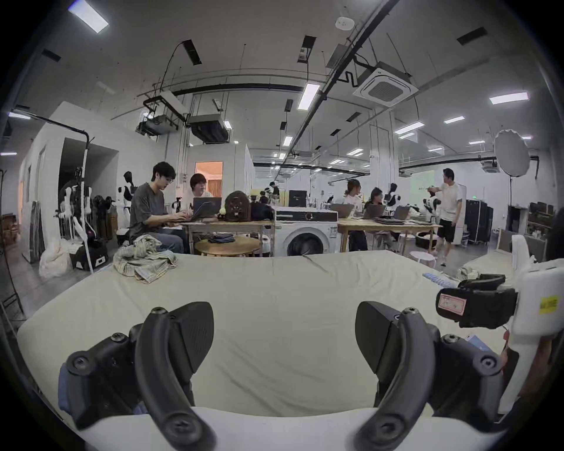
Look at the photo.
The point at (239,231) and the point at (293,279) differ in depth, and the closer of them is the point at (293,279).
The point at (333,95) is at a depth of 16 feet.
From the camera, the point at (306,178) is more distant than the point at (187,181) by 8 feet.
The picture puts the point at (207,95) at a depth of 16 feet.
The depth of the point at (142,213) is 4 feet.
